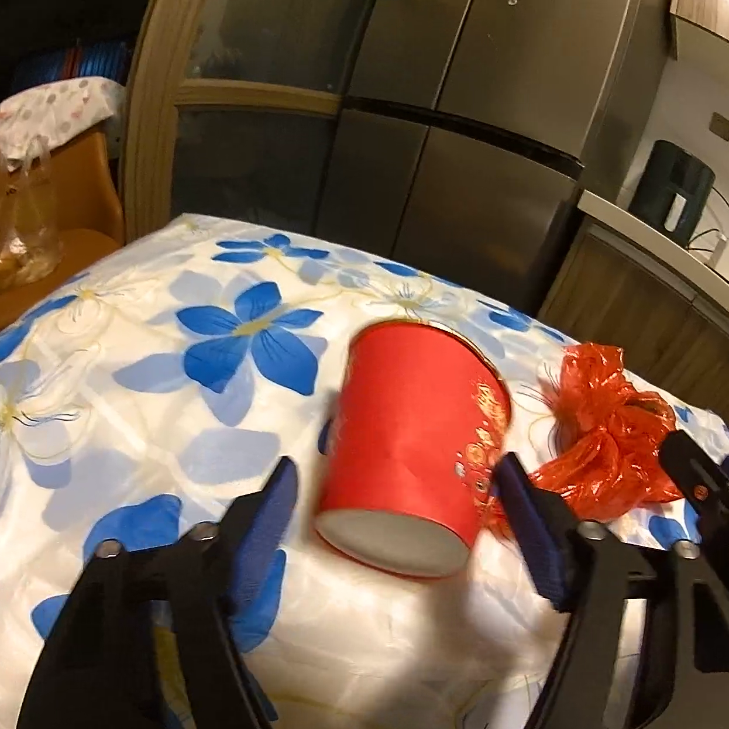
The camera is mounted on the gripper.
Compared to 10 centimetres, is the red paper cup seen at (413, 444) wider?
No.
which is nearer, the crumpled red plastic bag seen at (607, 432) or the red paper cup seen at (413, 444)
The red paper cup.
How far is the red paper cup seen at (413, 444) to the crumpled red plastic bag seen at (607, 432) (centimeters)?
11.0 centimetres.
